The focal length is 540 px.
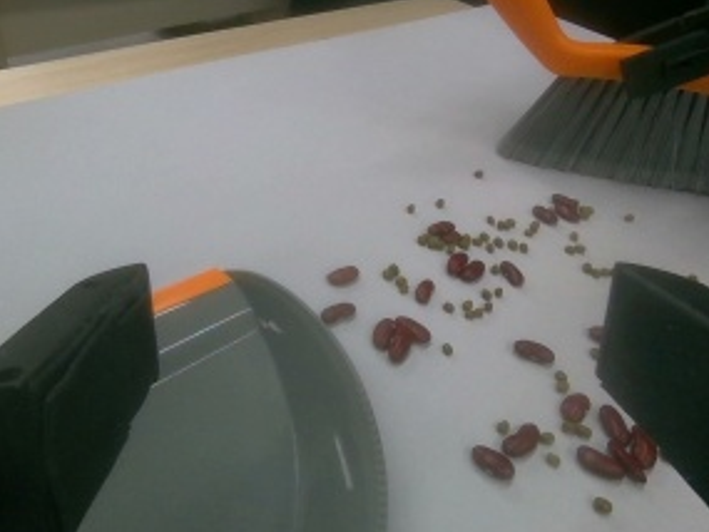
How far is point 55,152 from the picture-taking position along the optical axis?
28.7 cm

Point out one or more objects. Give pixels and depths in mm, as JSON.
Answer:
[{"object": "dustpan", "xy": [272, 433], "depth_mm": 183}, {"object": "scattered beans", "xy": [533, 354], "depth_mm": 227}]

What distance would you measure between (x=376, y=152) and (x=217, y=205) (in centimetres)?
11.0

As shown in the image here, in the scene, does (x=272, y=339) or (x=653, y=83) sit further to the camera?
(x=653, y=83)

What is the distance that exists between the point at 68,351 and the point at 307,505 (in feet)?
0.40

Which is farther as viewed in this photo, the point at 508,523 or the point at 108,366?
the point at 508,523

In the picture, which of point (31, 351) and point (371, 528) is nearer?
point (31, 351)

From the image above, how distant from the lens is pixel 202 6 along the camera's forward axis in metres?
1.51

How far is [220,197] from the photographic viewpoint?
0.916ft

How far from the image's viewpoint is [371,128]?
1.169 feet

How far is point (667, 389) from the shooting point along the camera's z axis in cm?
8.2

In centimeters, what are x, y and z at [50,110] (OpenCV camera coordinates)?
(-18.6, -9.5, 31.7)

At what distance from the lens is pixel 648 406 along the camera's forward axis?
0.281 feet

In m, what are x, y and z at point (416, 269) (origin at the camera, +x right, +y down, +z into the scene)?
(0.029, 0.002, 0.260)

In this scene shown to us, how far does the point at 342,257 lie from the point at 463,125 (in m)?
0.17

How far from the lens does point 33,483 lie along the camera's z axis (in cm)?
6.0

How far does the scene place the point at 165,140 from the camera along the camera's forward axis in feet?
1.02

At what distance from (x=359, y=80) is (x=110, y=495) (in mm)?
337
